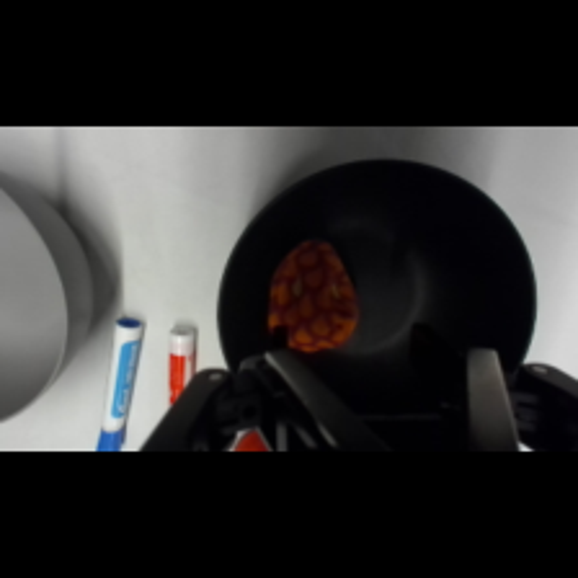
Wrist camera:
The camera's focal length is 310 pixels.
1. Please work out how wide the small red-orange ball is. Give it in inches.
approx. 2 inches
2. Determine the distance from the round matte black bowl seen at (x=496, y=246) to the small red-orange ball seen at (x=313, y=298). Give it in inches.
approx. 4 inches
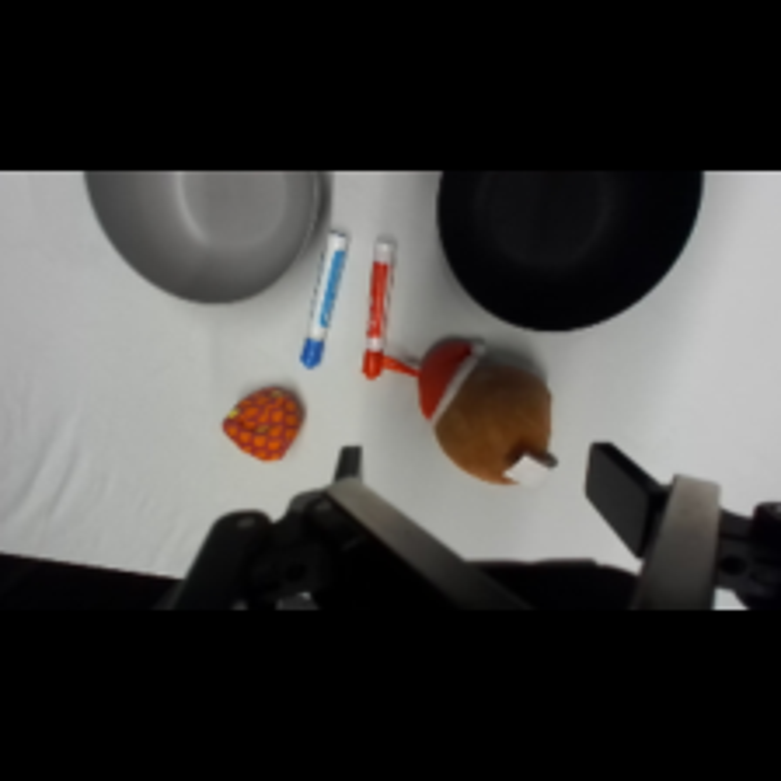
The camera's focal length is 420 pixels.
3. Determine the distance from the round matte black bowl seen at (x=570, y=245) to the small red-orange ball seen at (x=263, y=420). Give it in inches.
approx. 12 inches
